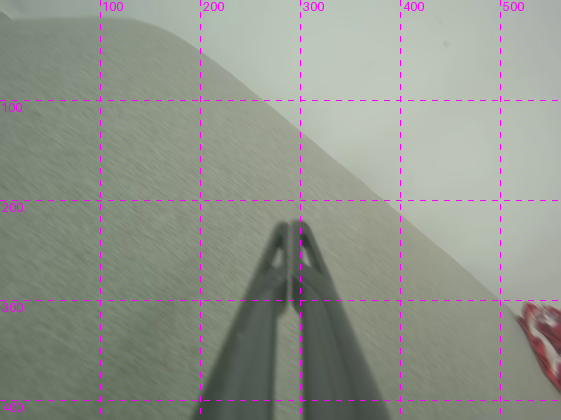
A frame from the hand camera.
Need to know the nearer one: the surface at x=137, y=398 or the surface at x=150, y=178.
surface at x=137, y=398
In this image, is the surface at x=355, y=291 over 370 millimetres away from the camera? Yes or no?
no
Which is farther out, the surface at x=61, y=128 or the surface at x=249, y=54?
surface at x=249, y=54
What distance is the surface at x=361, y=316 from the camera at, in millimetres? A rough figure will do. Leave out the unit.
246
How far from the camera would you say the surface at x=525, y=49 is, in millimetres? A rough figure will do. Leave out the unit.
485
